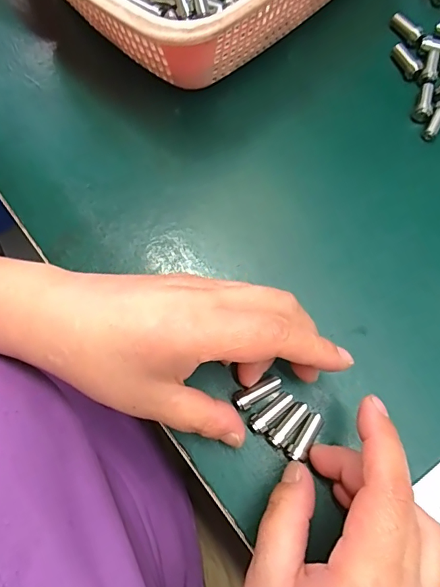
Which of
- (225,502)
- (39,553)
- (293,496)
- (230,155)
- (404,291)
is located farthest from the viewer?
(230,155)

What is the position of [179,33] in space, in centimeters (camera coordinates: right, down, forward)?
(-2.1, -13.5, 22.9)

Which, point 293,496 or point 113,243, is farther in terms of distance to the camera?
point 113,243

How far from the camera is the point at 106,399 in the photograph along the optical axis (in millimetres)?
200

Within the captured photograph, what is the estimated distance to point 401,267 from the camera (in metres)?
0.267

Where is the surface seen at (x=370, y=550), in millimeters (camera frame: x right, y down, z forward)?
(55, 94, 162)

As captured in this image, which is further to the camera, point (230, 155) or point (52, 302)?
point (230, 155)

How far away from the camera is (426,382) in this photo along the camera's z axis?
0.247m

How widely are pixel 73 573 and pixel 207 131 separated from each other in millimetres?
262

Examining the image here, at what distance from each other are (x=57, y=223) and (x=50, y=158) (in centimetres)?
5.1

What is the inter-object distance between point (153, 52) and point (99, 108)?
58 millimetres

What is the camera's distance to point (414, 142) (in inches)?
11.49

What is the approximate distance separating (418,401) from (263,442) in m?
0.089

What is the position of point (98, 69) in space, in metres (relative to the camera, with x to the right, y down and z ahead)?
(-0.087, -0.160, 0.316)

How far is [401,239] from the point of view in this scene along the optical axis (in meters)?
0.273

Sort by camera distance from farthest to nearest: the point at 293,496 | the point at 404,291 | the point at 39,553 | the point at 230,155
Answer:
1. the point at 230,155
2. the point at 404,291
3. the point at 293,496
4. the point at 39,553

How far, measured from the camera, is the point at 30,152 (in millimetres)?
299

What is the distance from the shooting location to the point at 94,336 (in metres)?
0.192

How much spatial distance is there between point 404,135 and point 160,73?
0.167 m

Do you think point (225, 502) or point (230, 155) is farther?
point (230, 155)

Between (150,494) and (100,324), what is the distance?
190 millimetres

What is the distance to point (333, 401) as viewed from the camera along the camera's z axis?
248mm

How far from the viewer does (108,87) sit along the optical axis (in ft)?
1.021
